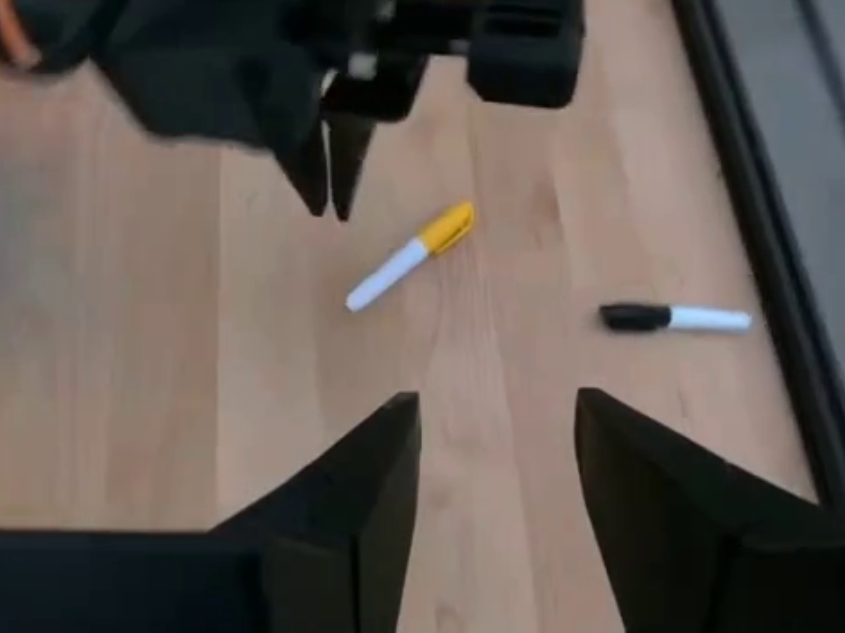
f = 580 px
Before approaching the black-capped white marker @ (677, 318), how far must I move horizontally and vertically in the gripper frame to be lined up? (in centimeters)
Aligning the claw with the black-capped white marker @ (677, 318) in the gripper's frame takes 12.0 centimeters to the right and 5.8 centimeters down.
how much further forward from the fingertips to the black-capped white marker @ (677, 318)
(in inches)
Estimated 7.8 inches.
